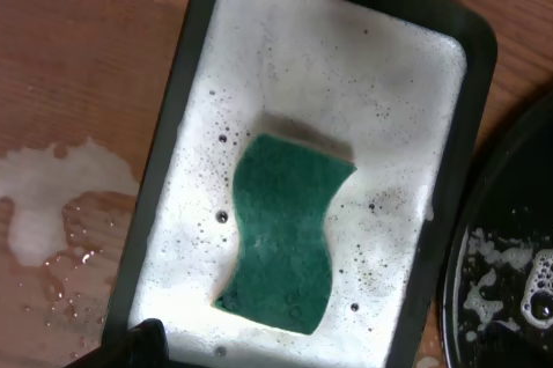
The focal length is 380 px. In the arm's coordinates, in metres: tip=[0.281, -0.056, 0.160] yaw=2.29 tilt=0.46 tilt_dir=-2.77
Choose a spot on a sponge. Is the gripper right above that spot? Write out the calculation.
Sponge: pixel (287, 233)
Spot straight below the gripper: (284, 257)
Error right in the image ≈ 0.001 m
Error up in the image ≈ 0.015 m
Image right, in the arm's axes = (cos(yaw), sin(yaw)) = (cos(2.29), sin(2.29)) = (-0.659, 0.752)
Image up, in the arm's axes = (-sin(yaw), cos(yaw)) = (-0.752, -0.659)
Move = error right · image right + error up · image up = 0.001 · (-0.659, 0.752) + 0.015 · (-0.752, -0.659) = (-0.012, -0.009) m
Target = tip + move = (0.281, -0.056) + (-0.012, -0.009) = (0.269, -0.065) m
Length of the move = √((-0.012)² + (-0.009)²) = 0.015 m
Lined up (within 0.02 m)? 0.015 < 0.02, so yes
